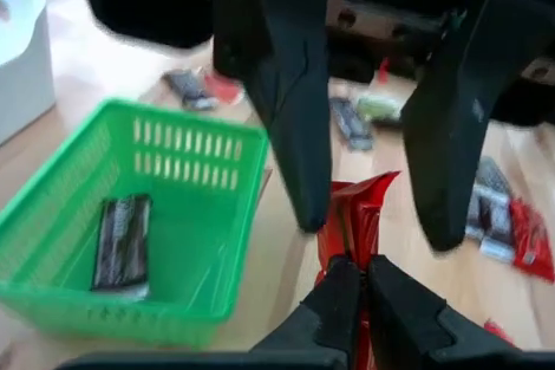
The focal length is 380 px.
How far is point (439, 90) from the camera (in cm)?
12.4
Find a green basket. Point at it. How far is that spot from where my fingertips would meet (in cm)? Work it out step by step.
Where the fingertips would meet: at (362, 271), depth ≈ 11.0 cm
Green basket: at (180, 157), depth ≈ 27.8 cm
Forward = object depth - fingertip depth = 27.8 - 11.0 = 16.8 cm
Right of the fingertips ≈ -11.7 cm
Down from the fingertips ≈ -5.3 cm
Straight-line distance = √(forward² + right² + down²) = √(16.8² + (-11.7)² + (-5.3)²) = 21.1 cm
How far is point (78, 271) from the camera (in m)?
0.219
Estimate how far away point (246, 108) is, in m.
0.392
